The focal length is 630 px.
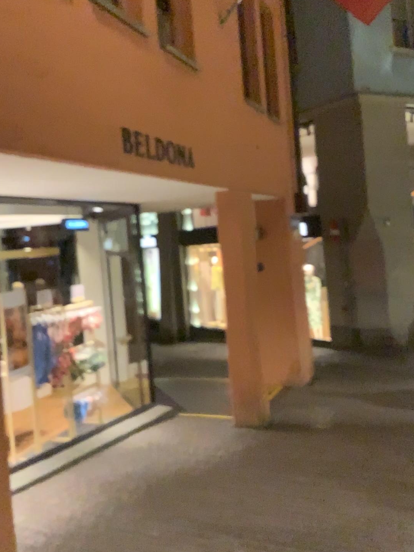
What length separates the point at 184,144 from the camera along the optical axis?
4.79 meters

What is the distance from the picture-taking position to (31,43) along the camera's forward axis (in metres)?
3.03

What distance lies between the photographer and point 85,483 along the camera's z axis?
4864mm

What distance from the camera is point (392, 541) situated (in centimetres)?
388

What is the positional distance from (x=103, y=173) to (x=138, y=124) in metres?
0.46

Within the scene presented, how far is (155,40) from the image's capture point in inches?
179

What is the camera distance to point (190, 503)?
4467 mm

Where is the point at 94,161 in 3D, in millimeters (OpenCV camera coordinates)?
(-661, -673, 3632)

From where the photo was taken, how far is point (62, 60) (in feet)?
10.8

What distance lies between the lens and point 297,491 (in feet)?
15.4

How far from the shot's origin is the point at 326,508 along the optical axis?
172 inches

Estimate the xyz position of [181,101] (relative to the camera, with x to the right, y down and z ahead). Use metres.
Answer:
(-0.20, -1.36, 4.80)

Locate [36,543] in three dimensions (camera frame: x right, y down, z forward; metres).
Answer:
(-1.02, 1.59, 3.79)
